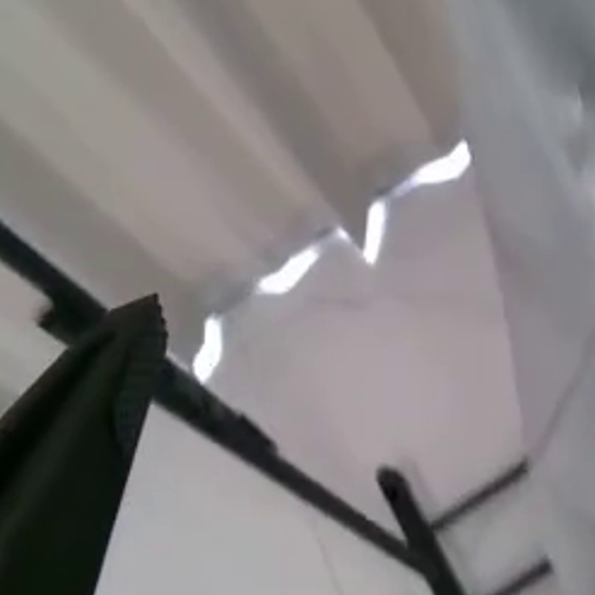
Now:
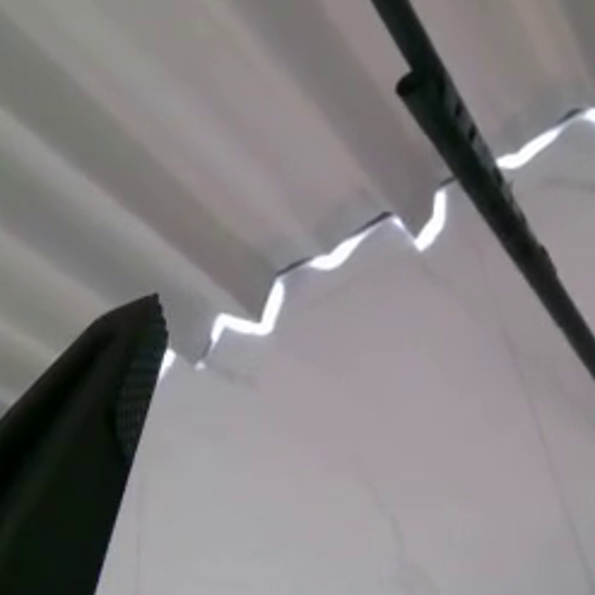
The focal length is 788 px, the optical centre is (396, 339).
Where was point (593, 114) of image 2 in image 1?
[341, 232]
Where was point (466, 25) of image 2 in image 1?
[201, 169]
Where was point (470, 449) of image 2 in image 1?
[260, 579]
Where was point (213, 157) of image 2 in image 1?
out of view
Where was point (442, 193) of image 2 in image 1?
[213, 322]
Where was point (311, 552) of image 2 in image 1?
out of view
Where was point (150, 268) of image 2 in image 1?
out of view
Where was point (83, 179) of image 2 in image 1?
out of view
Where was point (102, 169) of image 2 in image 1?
out of view
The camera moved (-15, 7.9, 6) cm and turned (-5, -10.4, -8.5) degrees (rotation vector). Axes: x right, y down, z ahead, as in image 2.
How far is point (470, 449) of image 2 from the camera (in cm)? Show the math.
Same point in image 1: (260, 579)
Lens distortion: small
Without the rotation = (260, 579) rotated by (5, 10.4, 8.5) degrees = (378, 491)
Disparity in x = 378 - 470 = -92 px
Pixels from centre = 378 - 396 = -18 px
Depth = (focal length × move right - pixels from centre × move ahead) / disparity = (788 × (-15) - (-18) × 6) / (-92) = (-11820 - (-108)) / (-92) = -11712 / (-92) = 127.3 cm
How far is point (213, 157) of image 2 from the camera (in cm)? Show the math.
Same point in image 1: out of view, so can't triangulate
Estimated depth ≈ 140.6 cm
